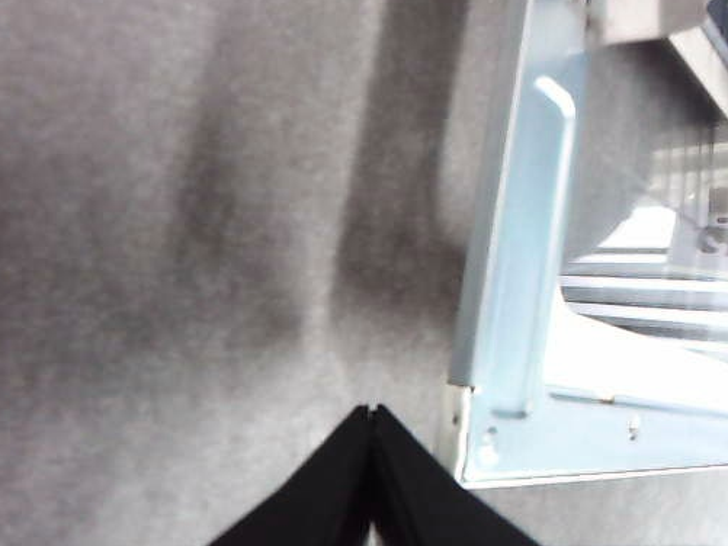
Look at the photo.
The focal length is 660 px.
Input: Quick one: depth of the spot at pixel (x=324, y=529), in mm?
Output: 84 millimetres
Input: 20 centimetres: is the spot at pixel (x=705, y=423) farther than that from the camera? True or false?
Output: True
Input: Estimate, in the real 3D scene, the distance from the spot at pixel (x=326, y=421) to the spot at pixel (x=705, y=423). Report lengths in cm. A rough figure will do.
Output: 15 centimetres
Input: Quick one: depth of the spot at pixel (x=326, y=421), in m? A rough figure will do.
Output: 0.17 metres
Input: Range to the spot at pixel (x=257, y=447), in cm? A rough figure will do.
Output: 16 centimetres
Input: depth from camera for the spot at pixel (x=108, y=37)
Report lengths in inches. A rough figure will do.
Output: 5 inches
